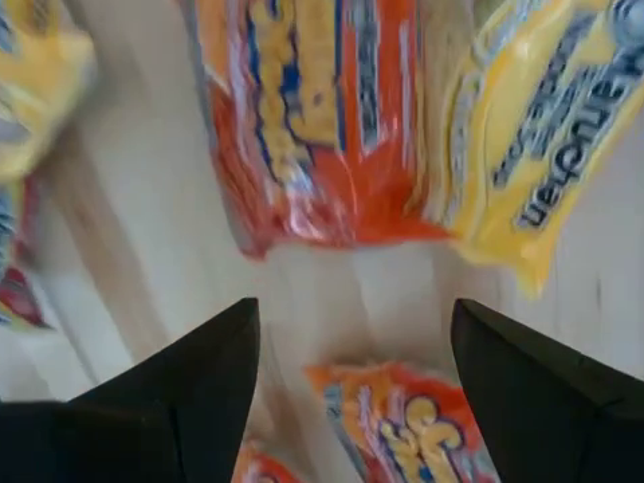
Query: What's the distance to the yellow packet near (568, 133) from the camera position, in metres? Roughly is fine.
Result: About 0.17m.
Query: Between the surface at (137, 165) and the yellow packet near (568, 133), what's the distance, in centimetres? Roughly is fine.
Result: About 22cm.
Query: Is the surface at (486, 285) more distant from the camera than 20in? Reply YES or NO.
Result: NO.
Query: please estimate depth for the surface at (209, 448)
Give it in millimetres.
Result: About 70mm.
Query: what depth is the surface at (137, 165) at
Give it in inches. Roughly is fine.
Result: About 10in.
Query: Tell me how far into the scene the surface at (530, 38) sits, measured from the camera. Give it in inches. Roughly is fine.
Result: About 6in.
